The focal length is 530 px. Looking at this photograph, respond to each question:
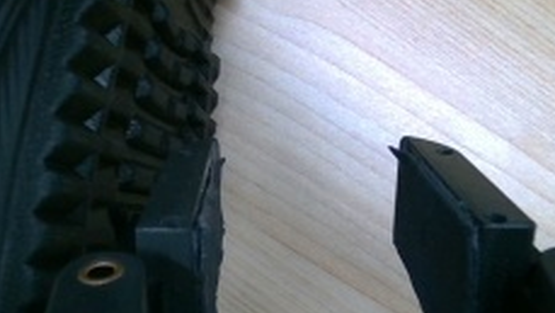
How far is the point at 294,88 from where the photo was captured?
19.2 centimetres

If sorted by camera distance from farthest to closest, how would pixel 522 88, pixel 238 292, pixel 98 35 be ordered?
pixel 522 88 > pixel 238 292 > pixel 98 35

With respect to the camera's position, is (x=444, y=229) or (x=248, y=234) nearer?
(x=444, y=229)

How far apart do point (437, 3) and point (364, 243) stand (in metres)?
0.097

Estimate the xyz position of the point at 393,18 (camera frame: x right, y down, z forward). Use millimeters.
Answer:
(44, -53, 200)

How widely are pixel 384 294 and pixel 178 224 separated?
0.122 m

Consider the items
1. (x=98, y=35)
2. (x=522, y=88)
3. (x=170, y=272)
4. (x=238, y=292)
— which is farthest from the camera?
(x=522, y=88)

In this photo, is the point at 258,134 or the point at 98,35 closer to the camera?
the point at 98,35

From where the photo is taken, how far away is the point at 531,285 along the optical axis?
72 mm

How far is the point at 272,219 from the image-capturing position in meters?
0.181

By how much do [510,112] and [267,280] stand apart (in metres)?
0.108

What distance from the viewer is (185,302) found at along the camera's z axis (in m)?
0.075

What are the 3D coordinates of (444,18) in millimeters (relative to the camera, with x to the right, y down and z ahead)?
(64, -53, 202)

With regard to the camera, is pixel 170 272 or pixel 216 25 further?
pixel 216 25

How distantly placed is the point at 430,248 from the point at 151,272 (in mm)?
46

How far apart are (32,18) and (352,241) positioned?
12.3 cm

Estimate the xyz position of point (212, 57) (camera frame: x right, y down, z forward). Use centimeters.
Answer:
(-2.0, -3.1, 16.3)

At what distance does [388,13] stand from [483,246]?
0.475 feet

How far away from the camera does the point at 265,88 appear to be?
0.626 feet

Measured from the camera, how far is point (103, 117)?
105mm

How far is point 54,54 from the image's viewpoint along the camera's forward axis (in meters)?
0.097

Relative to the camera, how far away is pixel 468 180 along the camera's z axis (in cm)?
8.6

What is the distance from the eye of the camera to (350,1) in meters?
0.200
